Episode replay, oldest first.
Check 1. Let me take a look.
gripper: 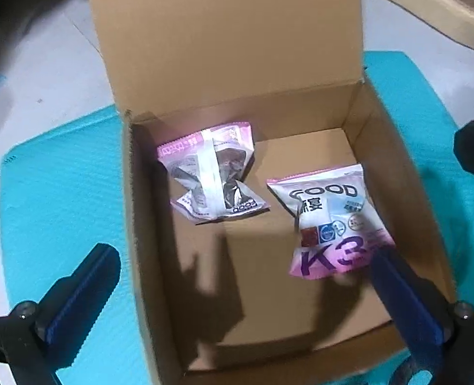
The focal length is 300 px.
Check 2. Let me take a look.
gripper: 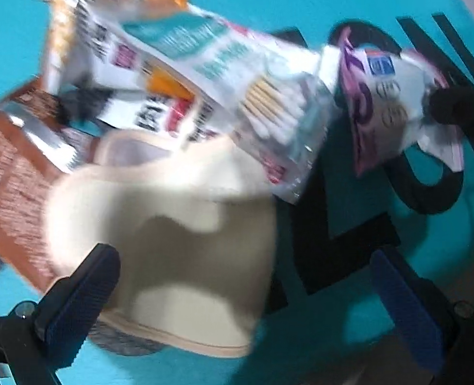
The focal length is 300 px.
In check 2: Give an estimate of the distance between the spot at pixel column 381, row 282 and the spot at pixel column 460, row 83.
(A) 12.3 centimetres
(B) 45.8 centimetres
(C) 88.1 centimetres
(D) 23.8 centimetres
(D)
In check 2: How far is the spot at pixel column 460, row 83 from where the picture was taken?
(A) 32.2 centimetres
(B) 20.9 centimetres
(B)
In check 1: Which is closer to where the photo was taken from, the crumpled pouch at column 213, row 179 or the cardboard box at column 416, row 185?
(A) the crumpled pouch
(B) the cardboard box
(B)
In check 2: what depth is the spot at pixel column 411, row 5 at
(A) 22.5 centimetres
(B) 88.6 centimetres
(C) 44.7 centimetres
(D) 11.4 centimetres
(A)
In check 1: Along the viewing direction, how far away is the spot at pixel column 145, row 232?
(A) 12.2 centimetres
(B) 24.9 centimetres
(B)
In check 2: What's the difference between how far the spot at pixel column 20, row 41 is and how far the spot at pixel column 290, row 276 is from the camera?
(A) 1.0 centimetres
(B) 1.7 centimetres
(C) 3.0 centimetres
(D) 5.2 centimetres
(C)
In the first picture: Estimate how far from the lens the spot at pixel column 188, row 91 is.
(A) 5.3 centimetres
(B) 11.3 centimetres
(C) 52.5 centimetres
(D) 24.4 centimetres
(D)
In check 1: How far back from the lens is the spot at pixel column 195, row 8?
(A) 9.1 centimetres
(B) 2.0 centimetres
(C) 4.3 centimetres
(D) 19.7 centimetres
(D)
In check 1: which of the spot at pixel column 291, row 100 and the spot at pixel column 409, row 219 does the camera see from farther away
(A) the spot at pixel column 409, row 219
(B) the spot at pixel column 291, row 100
(B)
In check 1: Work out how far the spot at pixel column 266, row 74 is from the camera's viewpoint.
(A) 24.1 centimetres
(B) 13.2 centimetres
(A)
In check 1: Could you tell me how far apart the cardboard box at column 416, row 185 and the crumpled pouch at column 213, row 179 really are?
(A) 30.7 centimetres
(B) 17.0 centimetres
(B)
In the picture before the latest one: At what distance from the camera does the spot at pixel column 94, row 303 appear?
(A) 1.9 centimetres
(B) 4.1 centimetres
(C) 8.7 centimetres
(C)
